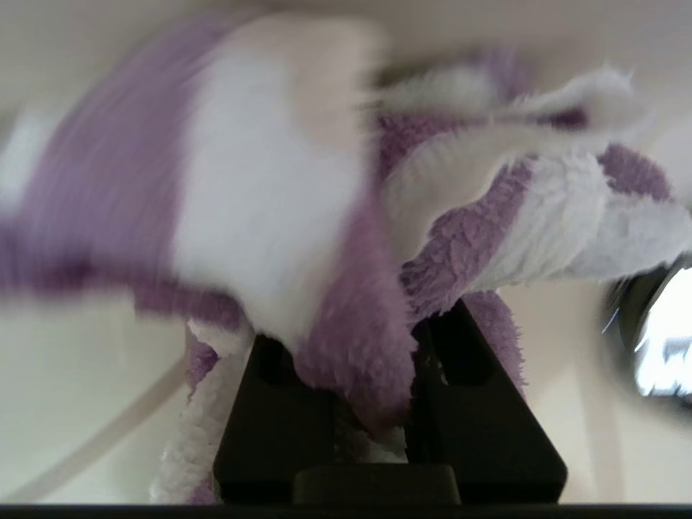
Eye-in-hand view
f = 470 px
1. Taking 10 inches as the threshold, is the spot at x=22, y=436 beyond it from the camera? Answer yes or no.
No.
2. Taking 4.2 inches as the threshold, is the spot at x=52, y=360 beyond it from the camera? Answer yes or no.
Yes.
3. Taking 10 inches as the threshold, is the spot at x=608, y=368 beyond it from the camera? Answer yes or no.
No.
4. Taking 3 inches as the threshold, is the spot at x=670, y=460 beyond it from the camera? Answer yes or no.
Yes.
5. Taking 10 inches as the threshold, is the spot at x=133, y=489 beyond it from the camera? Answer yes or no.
No.
